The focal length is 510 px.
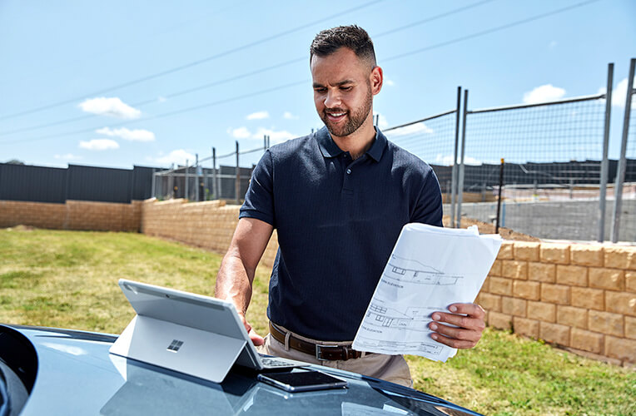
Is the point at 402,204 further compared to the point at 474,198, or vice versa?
the point at 474,198

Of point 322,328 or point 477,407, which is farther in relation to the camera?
point 477,407

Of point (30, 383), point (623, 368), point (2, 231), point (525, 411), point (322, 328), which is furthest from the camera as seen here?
point (2, 231)

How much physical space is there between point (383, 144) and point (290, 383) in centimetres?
118

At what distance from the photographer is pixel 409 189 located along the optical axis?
6.86 feet

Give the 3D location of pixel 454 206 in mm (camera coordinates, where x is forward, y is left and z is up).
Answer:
(6719, -1778, 16)

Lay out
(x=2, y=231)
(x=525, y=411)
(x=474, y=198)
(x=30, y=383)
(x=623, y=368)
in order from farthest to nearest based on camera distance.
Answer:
(x=2, y=231), (x=474, y=198), (x=623, y=368), (x=525, y=411), (x=30, y=383)

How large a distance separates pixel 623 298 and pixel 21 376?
5204 millimetres

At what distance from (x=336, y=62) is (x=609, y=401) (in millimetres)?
3764

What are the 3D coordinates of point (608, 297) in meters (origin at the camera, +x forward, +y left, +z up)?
(5.04, -2.84, -0.88)

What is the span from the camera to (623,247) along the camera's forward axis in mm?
5012

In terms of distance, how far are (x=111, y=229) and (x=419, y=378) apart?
2384 cm

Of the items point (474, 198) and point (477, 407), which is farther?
point (474, 198)

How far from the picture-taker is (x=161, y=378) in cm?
127

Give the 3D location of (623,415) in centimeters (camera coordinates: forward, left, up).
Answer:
(390, -231, -157)

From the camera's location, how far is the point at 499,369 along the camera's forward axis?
191 inches

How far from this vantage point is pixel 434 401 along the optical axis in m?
1.55

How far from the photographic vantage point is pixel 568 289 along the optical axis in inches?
211

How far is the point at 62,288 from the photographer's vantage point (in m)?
8.50

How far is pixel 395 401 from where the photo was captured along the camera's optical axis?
1.42m

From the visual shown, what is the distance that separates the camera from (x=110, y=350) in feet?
4.69

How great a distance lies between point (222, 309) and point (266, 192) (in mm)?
1015

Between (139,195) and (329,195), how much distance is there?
2729cm
